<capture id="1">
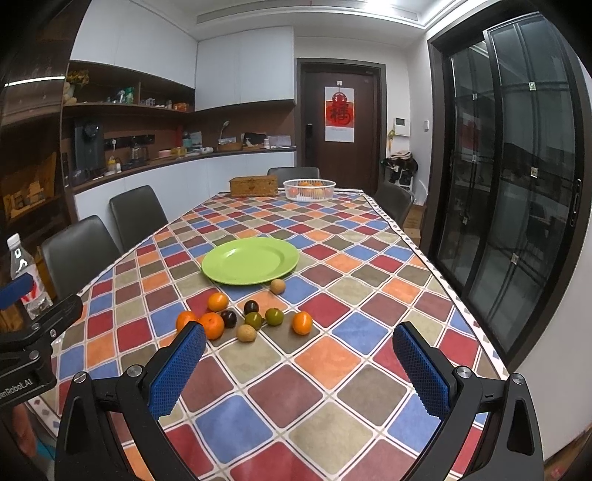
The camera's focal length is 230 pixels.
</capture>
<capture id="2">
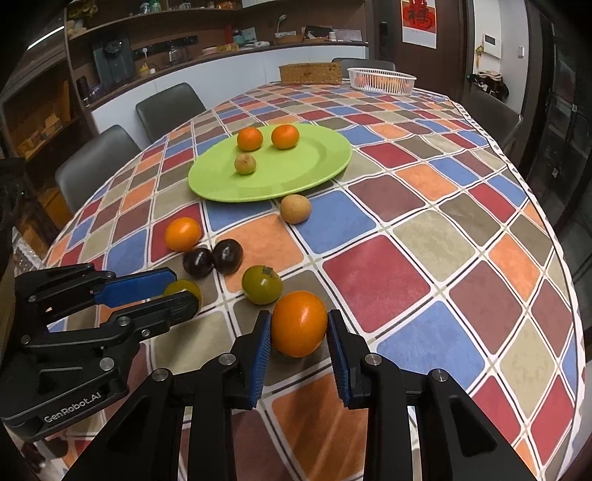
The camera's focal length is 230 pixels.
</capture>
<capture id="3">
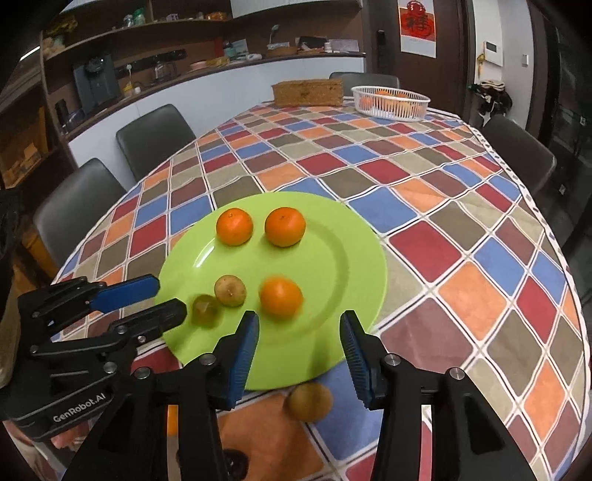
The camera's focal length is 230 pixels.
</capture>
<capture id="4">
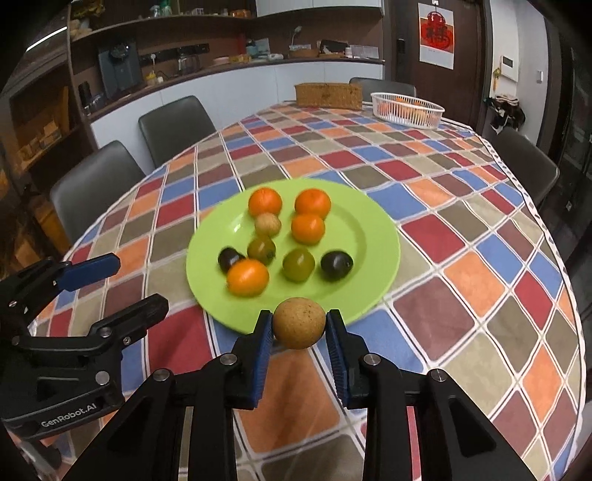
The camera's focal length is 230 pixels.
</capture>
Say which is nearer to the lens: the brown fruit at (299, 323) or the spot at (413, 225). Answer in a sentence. Of the brown fruit at (299, 323) and the spot at (413, 225), nearest the camera position is the brown fruit at (299, 323).
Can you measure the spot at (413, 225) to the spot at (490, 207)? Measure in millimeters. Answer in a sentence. The Euclidean distance from the spot at (413, 225) to the spot at (490, 207) measures 183 millimeters.
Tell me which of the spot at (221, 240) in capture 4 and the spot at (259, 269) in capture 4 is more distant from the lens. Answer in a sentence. Of the spot at (221, 240) in capture 4 and the spot at (259, 269) in capture 4, the camera is farther from the spot at (221, 240) in capture 4.
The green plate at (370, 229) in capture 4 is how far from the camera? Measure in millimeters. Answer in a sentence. The image puts the green plate at (370, 229) in capture 4 at a depth of 226 millimeters.
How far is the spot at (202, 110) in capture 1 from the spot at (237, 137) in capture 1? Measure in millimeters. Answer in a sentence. The segment joining the spot at (202, 110) in capture 1 and the spot at (237, 137) in capture 1 has a length of 493 millimeters.
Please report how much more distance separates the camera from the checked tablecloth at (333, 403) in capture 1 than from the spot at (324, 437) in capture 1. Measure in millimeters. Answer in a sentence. The distance from the camera to the checked tablecloth at (333, 403) in capture 1 minus the distance to the spot at (324, 437) in capture 1 comes out to 38 millimeters.
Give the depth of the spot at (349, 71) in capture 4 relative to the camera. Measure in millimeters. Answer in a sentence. The spot at (349, 71) in capture 4 appears at a camera distance of 1270 millimeters.
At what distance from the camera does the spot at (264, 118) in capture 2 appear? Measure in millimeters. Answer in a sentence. The camera's distance to the spot at (264, 118) in capture 2 comes out to 436 millimeters.
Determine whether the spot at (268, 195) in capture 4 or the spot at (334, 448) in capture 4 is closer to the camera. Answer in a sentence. Out of the spot at (268, 195) in capture 4 and the spot at (334, 448) in capture 4, closest to the camera is the spot at (334, 448) in capture 4.
